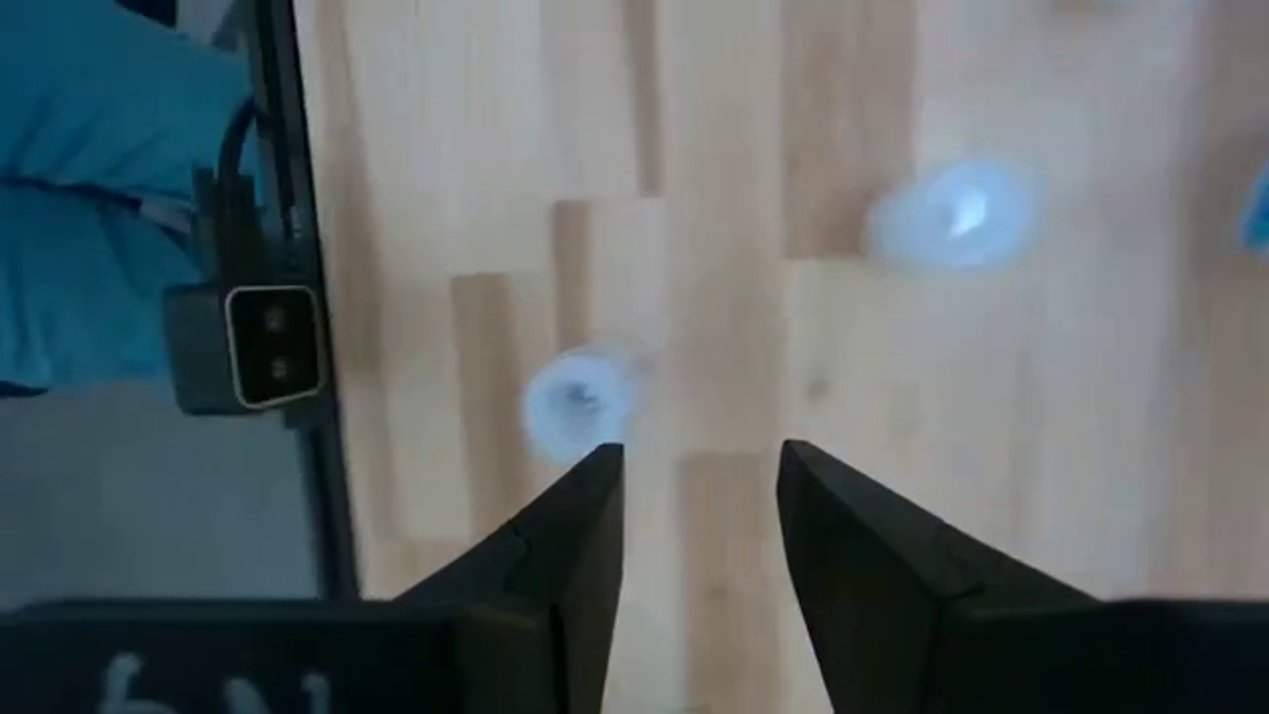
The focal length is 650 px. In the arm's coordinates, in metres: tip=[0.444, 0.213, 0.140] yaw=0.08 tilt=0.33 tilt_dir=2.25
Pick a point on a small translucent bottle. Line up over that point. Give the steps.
Small translucent bottle: at (577, 397)
Spot straight below the gripper: (736, 377)
Error right in the image ≈ -0.060 m
Error up in the image ≈ -0.008 m
Image right, in the arm's axes = (cos(yaw), sin(yaw)) = (cos(0.08), sin(0.08)) = (0.997, 0.080)
Image up, in the arm's axes = (-sin(yaw), cos(yaw)) = (-0.080, 0.997)
Move = error right × image right + error up × image up = -0.060 × (0.997, 0.080) + (-0.008) × (-0.080, 0.997) = (-0.059, -0.013) m
Goal = tip + move = (0.444, 0.213) + (-0.059, -0.013) = (0.385, 0.200) m
Length of the move = √((-0.059)² + (-0.013)²) = 0.060 m
Already lined up (within 0.02 m)? 0.060 ≥ 0.02, so no
